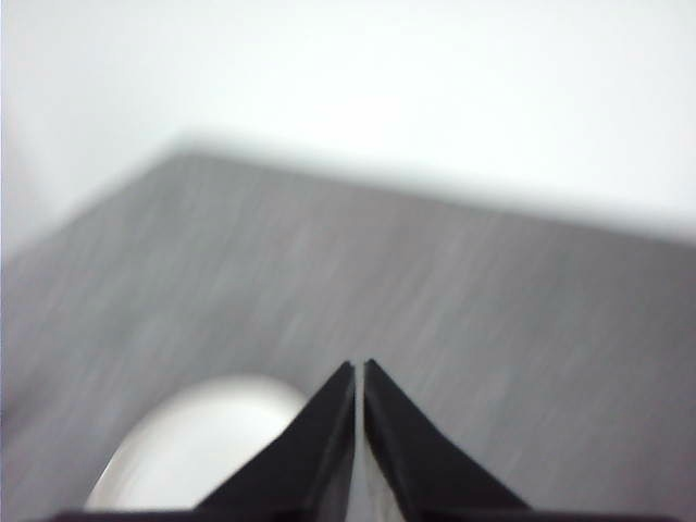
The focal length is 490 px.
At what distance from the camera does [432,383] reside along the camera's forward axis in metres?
0.526

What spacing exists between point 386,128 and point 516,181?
218 millimetres

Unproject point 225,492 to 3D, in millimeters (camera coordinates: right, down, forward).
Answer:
(-19, 33, 70)

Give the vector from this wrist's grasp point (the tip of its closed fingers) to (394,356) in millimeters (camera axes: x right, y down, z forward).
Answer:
(42, 81, 437)

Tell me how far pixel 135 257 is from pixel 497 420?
1.868ft

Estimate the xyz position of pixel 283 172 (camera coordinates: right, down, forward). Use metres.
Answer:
(-0.137, -0.163, 0.913)

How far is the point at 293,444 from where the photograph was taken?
0.270 feet

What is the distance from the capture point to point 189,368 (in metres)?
0.575

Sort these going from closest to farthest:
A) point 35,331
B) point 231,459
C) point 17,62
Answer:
1. point 231,459
2. point 35,331
3. point 17,62

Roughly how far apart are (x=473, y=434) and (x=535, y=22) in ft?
1.578

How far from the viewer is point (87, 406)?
0.546m

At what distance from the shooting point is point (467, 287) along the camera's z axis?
2.080ft

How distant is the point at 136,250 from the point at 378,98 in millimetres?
444

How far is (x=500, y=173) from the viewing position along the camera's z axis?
749 mm

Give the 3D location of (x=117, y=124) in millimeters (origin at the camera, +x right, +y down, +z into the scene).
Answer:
(-485, -275, 1003)

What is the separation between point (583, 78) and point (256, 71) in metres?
0.505

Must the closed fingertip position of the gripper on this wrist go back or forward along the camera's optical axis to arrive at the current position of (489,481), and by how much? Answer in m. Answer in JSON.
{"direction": "back", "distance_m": 0.051}

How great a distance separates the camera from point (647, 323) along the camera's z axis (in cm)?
55.8

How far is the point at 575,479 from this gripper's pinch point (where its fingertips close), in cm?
39.9

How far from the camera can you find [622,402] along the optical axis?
48.4cm

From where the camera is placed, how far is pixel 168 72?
35.11 inches

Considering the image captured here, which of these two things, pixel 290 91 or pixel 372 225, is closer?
pixel 372 225

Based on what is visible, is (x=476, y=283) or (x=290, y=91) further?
(x=290, y=91)

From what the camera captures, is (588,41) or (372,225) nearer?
(588,41)

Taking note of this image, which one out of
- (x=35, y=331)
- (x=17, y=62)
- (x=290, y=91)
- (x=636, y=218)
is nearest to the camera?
(x=35, y=331)

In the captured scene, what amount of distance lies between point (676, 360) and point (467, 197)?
37.4cm

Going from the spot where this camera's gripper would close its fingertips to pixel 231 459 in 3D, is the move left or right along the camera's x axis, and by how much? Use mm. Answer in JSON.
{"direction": "left", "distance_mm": 122}
